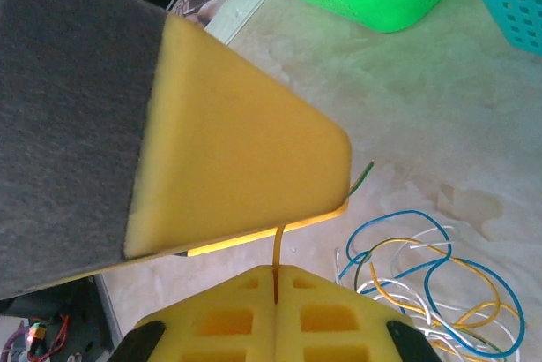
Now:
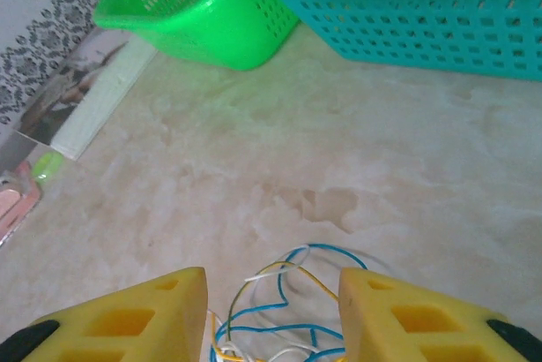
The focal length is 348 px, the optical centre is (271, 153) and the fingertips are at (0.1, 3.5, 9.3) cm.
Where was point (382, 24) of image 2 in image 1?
out of view
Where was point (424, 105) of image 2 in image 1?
out of view
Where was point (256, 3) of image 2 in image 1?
out of view
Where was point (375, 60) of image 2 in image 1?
out of view
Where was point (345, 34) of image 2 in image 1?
[530, 26]
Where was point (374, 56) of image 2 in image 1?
out of view
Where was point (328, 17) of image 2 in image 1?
[520, 7]
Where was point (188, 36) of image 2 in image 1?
out of view
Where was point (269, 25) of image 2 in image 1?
out of view
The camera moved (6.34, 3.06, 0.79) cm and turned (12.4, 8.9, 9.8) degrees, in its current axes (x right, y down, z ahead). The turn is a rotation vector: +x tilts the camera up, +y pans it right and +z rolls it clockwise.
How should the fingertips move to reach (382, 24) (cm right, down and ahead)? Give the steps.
In image 1: out of view, so can't triangulate
Depth ≈ 20.2 cm
Right of the camera = (x − centre x) × depth / focal length = (382 − 271) × 20.2 / 348 = 6.4 cm
Down from the camera = (y − centre y) × depth / focal length = (24 − 153) × 20.2 / 348 = -7.5 cm
Offset = (right, down, depth) − fingertips = (6.4, -7.5, 20.2) − (0.1, 3.5, 9.3) = (6.3, -11.0, 10.9) cm
Between the fingers? no
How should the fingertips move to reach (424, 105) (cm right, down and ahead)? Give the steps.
In image 1: out of view, so can't triangulate
Depth ≈ 22.4 cm
Right of the camera = (x − centre x) × depth / focal length = (424 − 271) × 22.4 / 348 = 9.8 cm
Down from the camera = (y − centre y) × depth / focal length = (105 − 153) × 22.4 / 348 = -3.1 cm
Offset = (right, down, depth) − fingertips = (9.8, -3.1, 22.4) − (0.1, 3.5, 9.3) = (9.7, -6.6, 13.1) cm
Between the fingers? no
